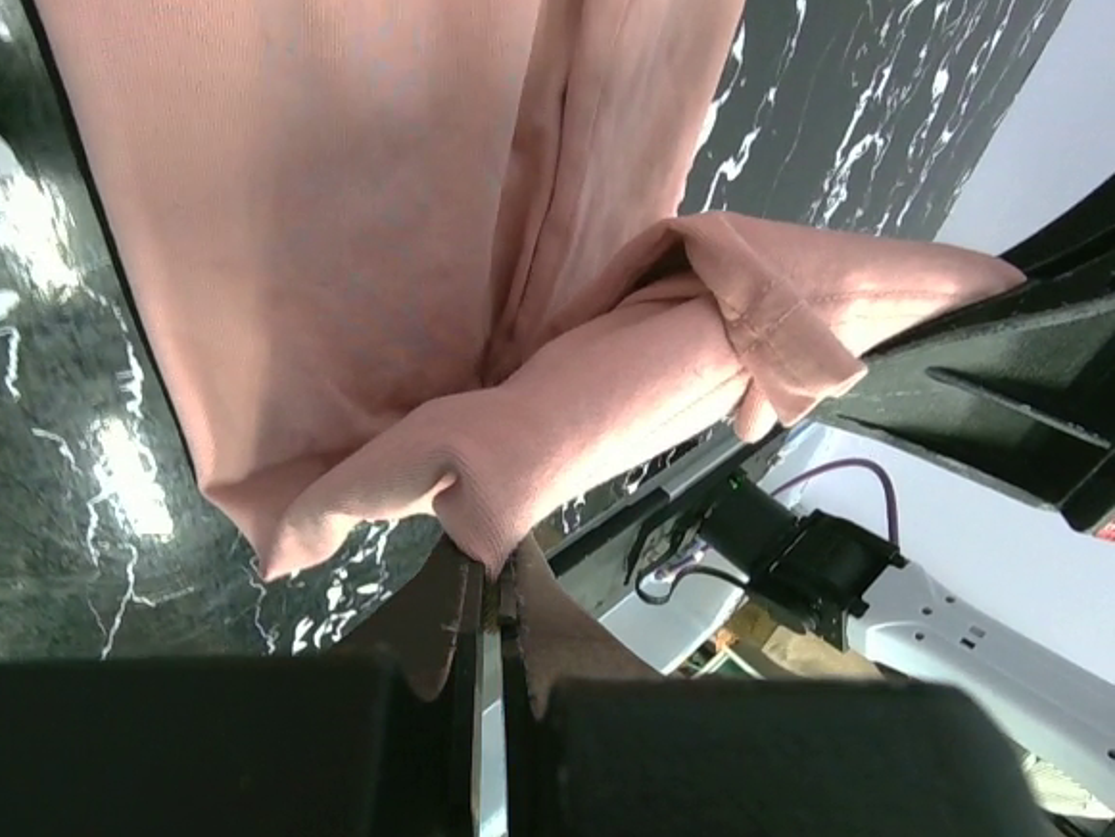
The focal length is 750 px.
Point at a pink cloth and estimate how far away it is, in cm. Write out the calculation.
Location: (392, 185)
Edges: (127, 270), (1012, 270)
Span in pixels = 1012 − 127 = 885 px
Actual span ≈ 21.8 cm
Depth = focal length × actual span ÷ span in pixels = 750 × 21.8 ÷ 885 = 18.5 cm
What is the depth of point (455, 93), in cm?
17.7
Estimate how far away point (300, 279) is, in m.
0.185
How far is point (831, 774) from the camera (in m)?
0.031
